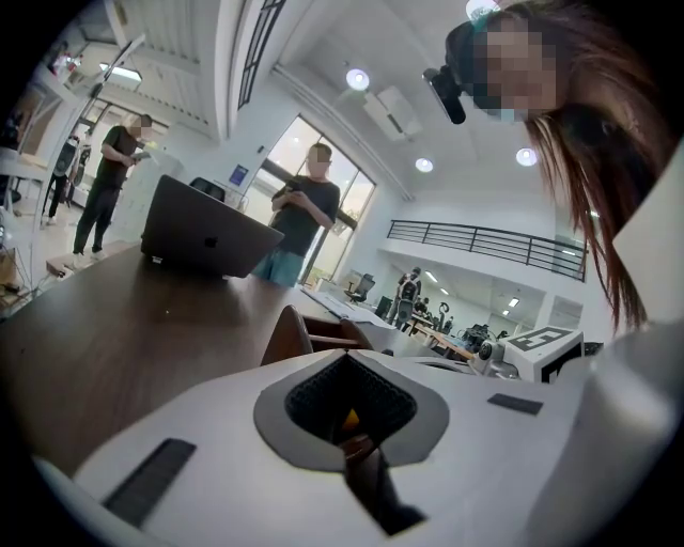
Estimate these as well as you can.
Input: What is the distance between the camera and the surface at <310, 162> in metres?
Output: 1.01 meters
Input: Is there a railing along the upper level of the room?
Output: Yes, a dark one.
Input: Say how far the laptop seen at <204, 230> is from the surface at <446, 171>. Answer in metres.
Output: 6.49 meters
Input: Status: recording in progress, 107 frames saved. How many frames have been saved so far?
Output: 107 frames.
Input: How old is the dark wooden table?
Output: I can't tell its age from the photo.
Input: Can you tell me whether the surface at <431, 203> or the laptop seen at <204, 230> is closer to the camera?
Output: the laptop seen at <204, 230>
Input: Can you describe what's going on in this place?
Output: This is a bright, white-walled indoor workspace with a high ceiling, round lights and an upper level. A laptop sits on a dark table, with a couple of people standing behind it looking at things in their hands, and a person with long hair leans in close at the upper right. More people, chairs and equipment can be seen in the background.
